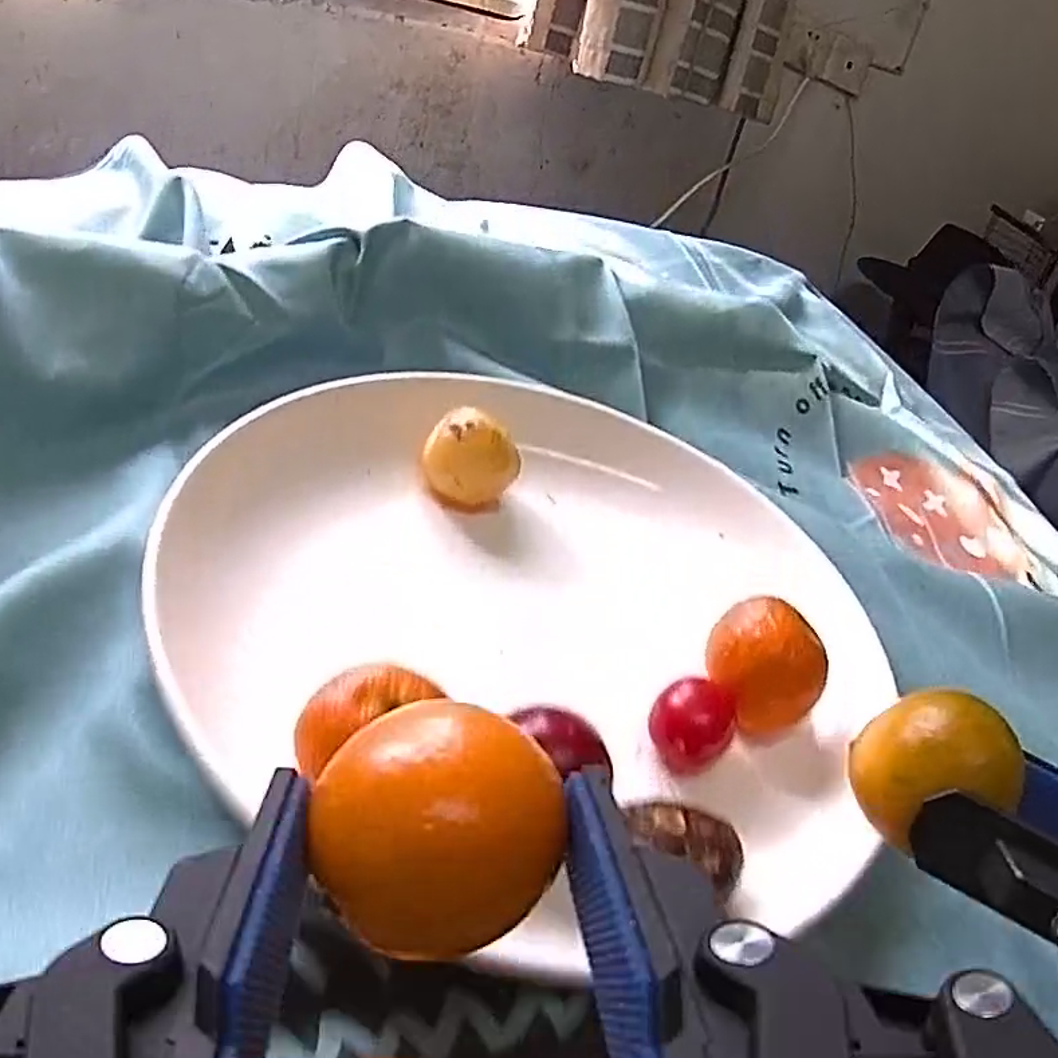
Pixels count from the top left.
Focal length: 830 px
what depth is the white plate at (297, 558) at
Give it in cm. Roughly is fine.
28 cm from the camera.

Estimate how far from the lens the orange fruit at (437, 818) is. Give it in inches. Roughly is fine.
That's 4 in.

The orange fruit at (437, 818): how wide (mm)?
I'd say 37 mm.

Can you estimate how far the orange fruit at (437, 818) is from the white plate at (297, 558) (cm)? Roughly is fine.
approx 18 cm

